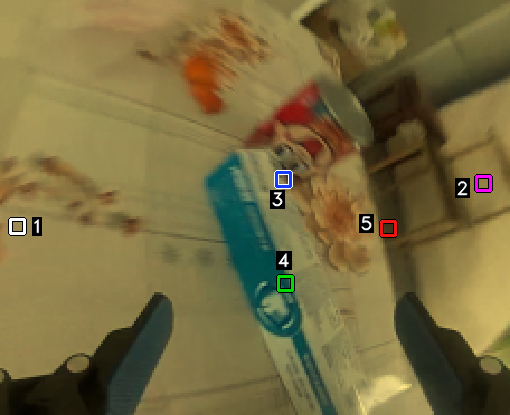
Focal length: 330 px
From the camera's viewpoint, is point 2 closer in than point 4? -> no
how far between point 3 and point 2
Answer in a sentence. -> I'd say 1.65 m.
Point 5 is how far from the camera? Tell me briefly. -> Looks like 1.53 m.
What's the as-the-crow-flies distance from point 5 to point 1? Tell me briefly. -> roughly 1.61 m
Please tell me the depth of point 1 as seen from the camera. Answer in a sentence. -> I'd estimate 0.14 m.
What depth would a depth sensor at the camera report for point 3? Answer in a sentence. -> The camera is 0.22 m from point 3.
